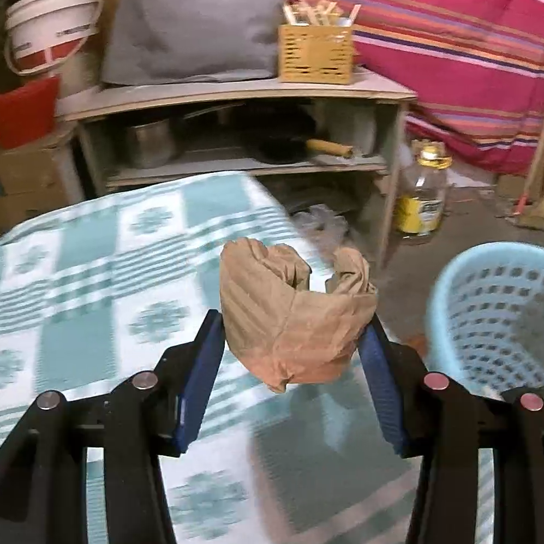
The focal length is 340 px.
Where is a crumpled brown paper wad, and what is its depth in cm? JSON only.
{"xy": [295, 318], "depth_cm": 10.3}
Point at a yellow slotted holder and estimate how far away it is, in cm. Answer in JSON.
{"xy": [317, 54], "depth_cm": 63.8}
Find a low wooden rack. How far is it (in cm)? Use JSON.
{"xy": [235, 92], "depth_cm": 63.3}
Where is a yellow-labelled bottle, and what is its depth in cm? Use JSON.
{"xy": [423, 198], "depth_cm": 104.3}
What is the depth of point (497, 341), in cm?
35.2
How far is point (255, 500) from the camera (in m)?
0.14
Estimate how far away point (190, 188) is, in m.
0.41
